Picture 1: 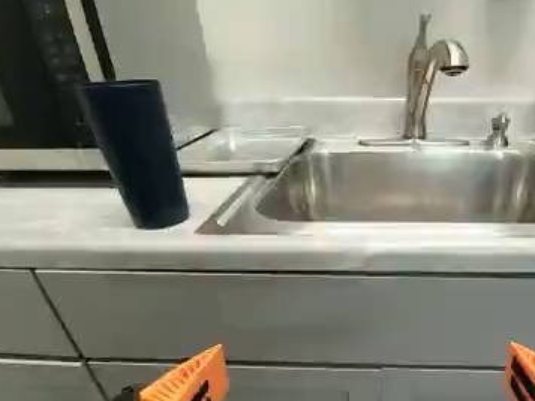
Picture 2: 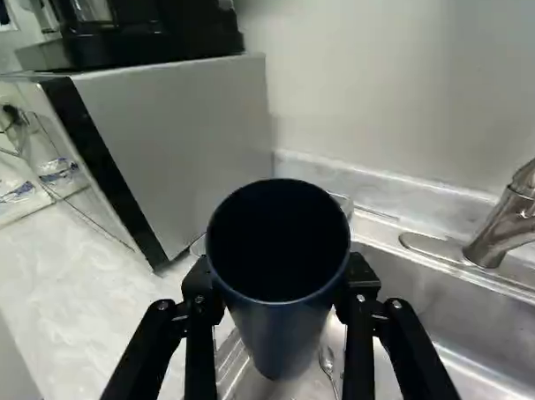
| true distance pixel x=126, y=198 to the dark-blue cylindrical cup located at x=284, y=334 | 0.28m |
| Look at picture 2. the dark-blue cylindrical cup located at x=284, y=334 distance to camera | 0.11m |
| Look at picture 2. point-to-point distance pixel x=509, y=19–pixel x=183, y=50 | 0.48m |
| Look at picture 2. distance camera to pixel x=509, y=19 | 0.27m |
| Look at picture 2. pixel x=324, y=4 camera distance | 0.39m |
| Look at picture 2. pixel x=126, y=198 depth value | 0.30m |
